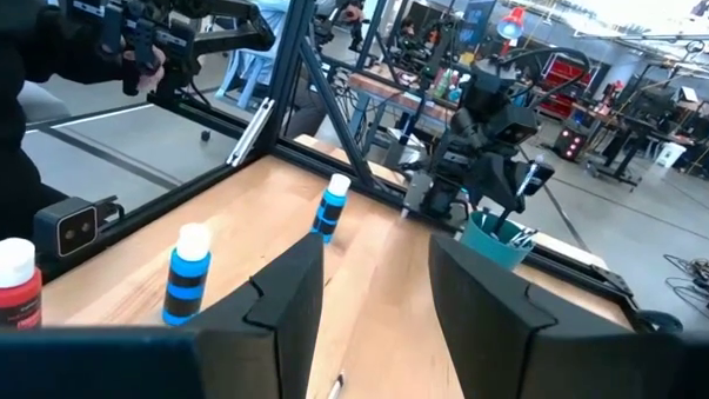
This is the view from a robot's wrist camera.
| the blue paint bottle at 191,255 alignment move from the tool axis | left: 14.4 centimeters, then down: 11.8 centimeters |
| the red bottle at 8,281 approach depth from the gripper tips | 11.7 centimeters |
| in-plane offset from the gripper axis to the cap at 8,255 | left: 23.3 centimeters, then down: 7.7 centimeters |
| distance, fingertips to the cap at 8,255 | 27.4 centimeters |
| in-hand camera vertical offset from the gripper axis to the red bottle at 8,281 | down: 9.4 centimeters |
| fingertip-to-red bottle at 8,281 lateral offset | left: 23.5 centimeters |
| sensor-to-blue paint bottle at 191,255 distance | 32.9 centimeters |
